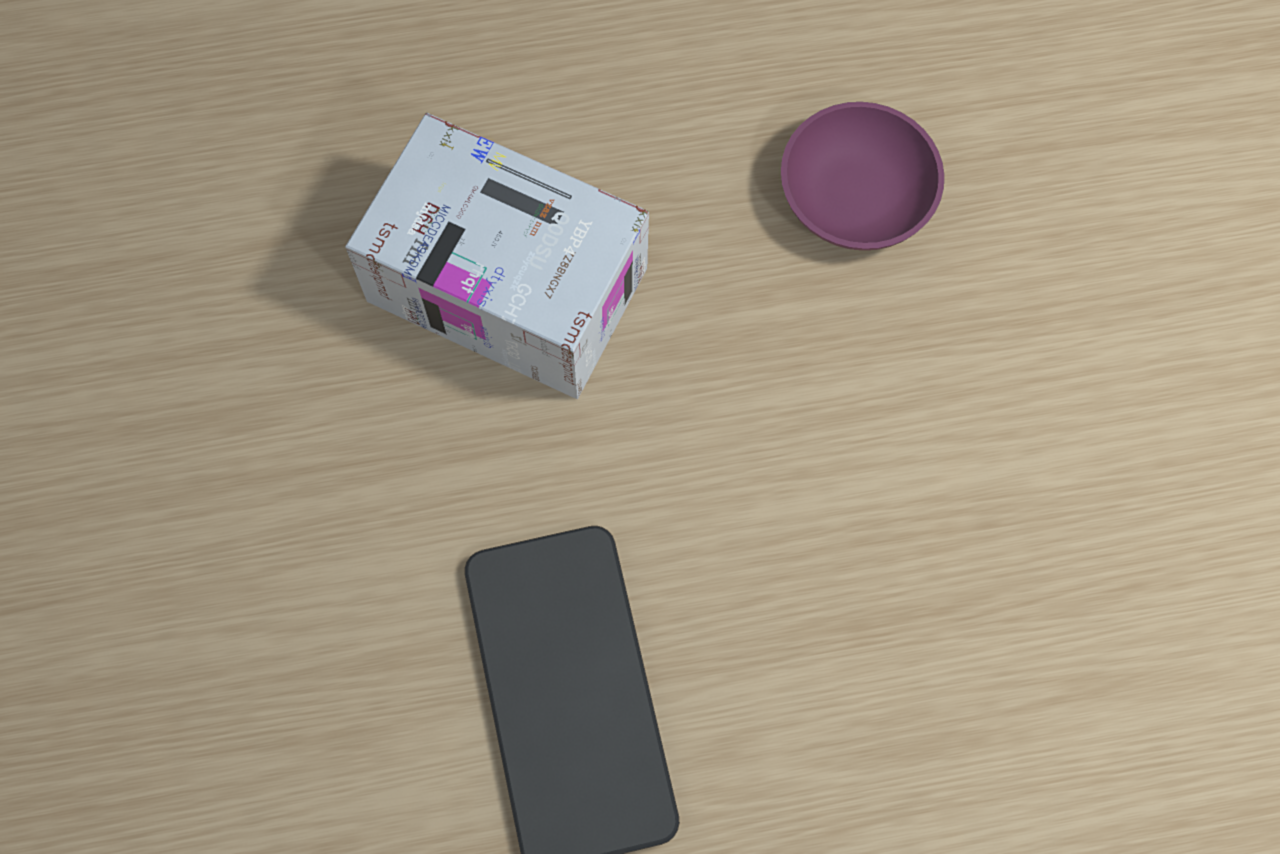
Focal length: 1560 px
1. Can you tell how far the bowl at x=862, y=175 is from the camera?
0.80 meters
2. is the surface at x=156, y=759 further away than 0.29 meters from cam
Yes or no?
Yes
3. how far the surface at x=25, y=45 from the surface at x=557, y=590
0.41 meters
4. How much distance separates the camera from the box at x=500, y=254?
0.72 meters
5. Checking: how far is the surface at x=25, y=45 from my camera right now?
0.83 meters
6. Where along the depth axis is the surface at x=557, y=590, counting from the camera?
0.73 meters
